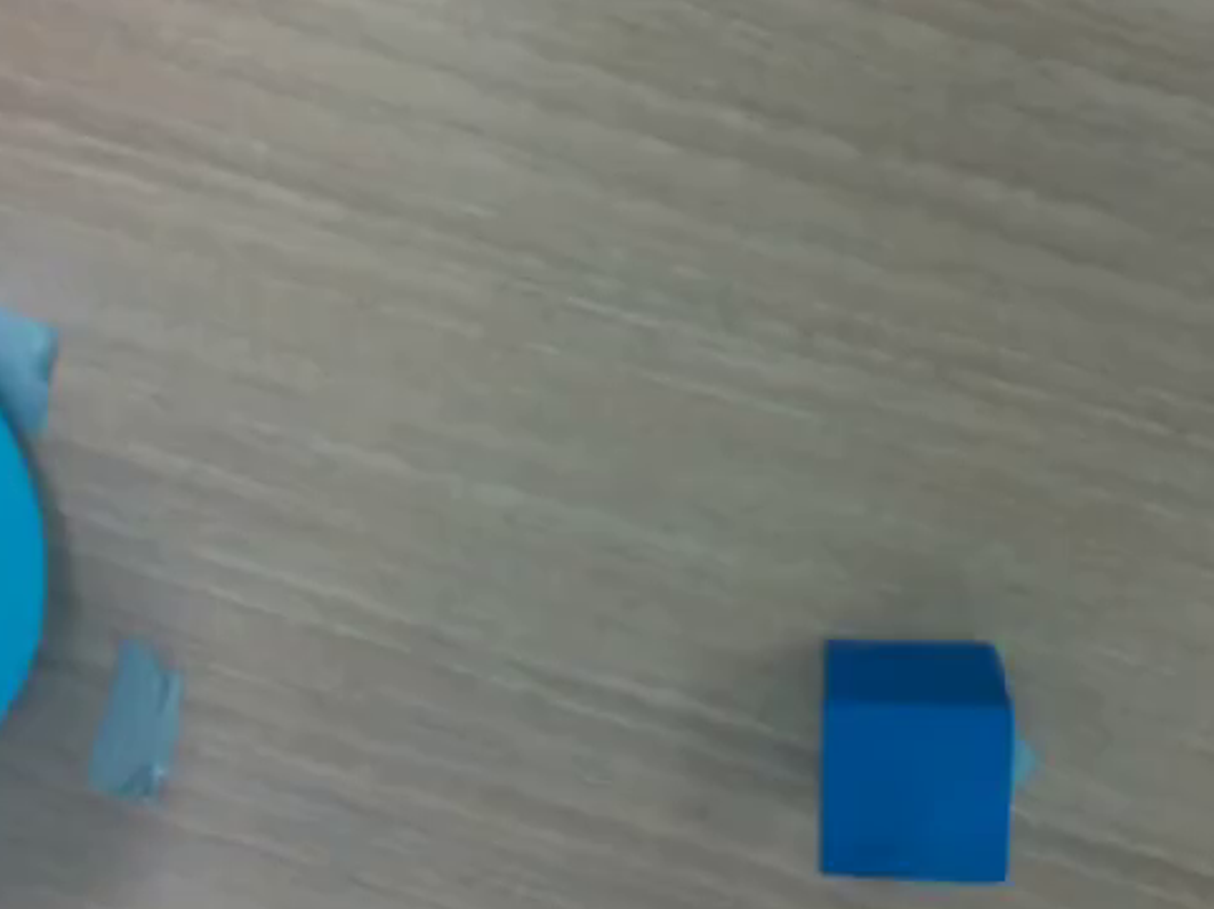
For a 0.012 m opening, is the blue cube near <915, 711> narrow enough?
No.
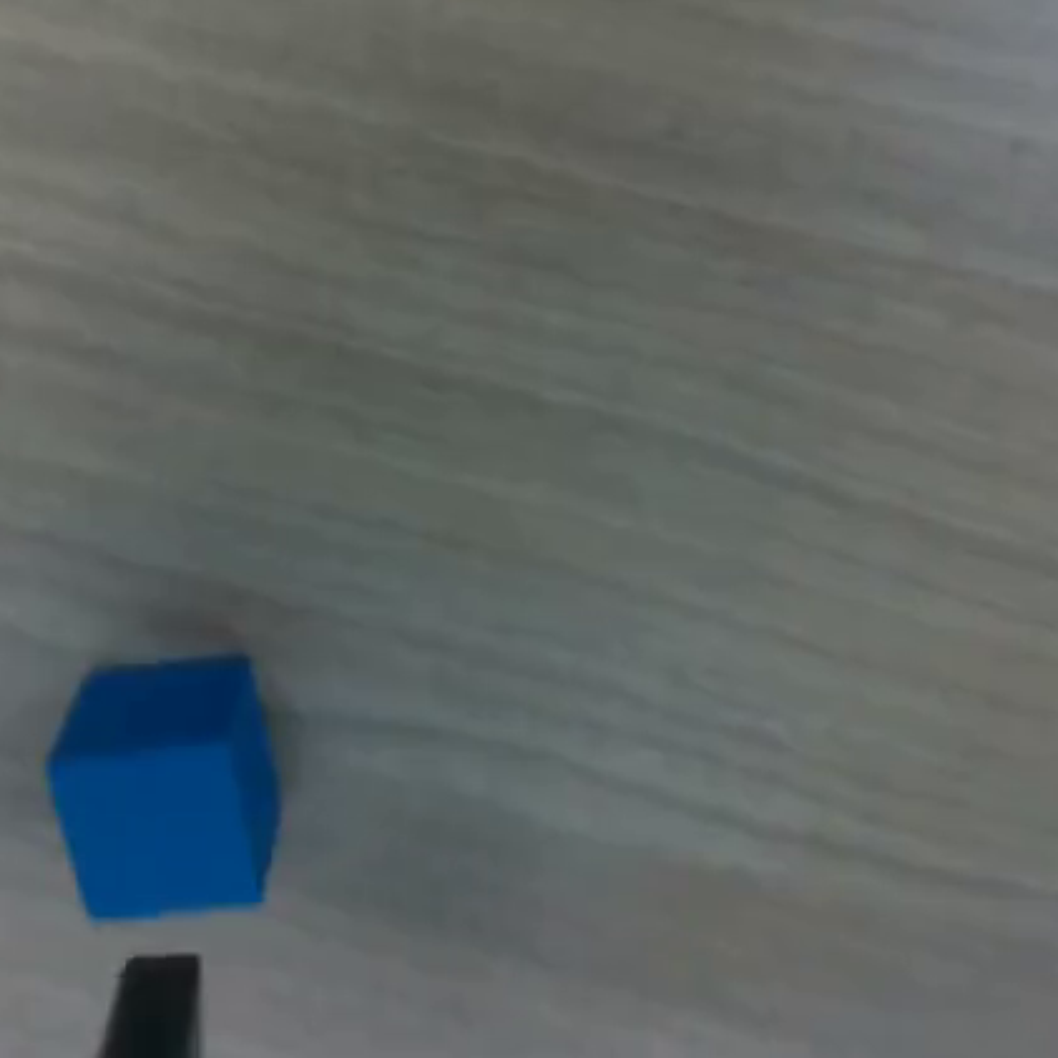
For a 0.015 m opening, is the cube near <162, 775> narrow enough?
No.
